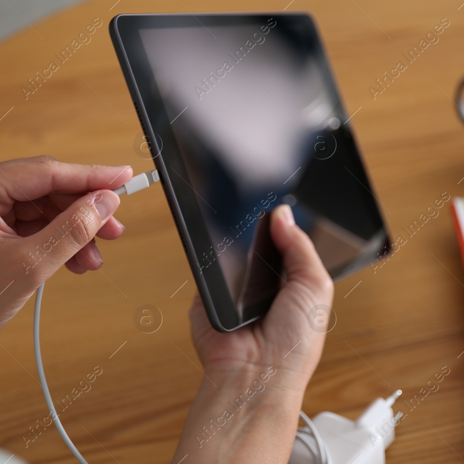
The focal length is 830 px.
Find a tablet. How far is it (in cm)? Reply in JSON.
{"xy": [248, 149], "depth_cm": 52.7}
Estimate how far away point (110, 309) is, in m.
0.54
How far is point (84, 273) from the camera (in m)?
0.56
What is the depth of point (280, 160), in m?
0.54
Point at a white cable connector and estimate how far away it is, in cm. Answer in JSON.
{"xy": [138, 183], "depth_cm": 50.6}
